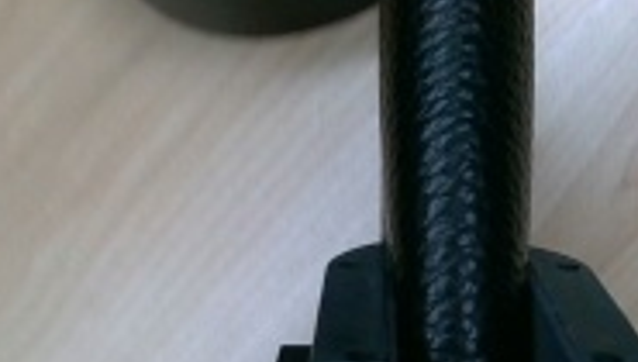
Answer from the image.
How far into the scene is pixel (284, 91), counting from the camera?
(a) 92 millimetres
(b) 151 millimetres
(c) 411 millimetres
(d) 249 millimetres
(d) 249 millimetres
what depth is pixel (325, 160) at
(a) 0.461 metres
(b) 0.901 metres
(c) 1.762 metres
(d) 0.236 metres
(d) 0.236 metres
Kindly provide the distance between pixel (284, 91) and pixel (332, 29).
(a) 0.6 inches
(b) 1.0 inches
(b) 1.0 inches
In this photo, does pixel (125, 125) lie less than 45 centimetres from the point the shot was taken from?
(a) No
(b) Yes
(b) Yes
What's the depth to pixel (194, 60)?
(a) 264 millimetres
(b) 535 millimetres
(a) 264 millimetres
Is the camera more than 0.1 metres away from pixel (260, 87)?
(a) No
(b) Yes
(b) Yes
